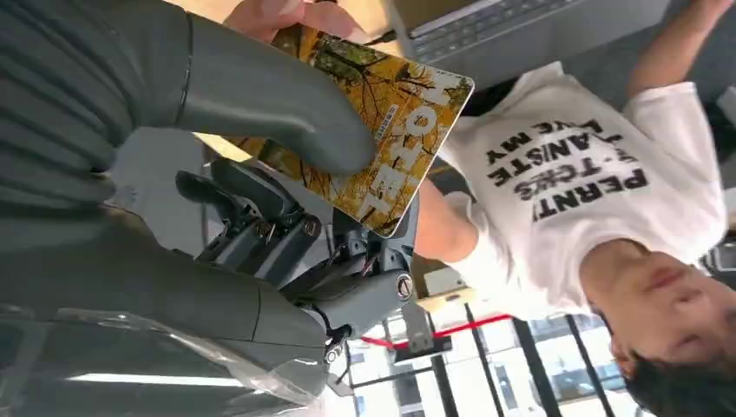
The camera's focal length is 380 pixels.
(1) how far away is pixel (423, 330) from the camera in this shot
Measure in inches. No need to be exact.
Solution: ~118 inches
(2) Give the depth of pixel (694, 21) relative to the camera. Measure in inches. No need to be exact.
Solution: ~20 inches
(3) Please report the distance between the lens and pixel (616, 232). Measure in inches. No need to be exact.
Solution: ~22 inches
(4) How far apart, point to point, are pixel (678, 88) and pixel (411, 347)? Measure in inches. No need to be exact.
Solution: ~107 inches
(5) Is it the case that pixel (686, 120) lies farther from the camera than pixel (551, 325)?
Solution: nope
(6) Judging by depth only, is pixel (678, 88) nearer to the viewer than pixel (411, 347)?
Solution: yep
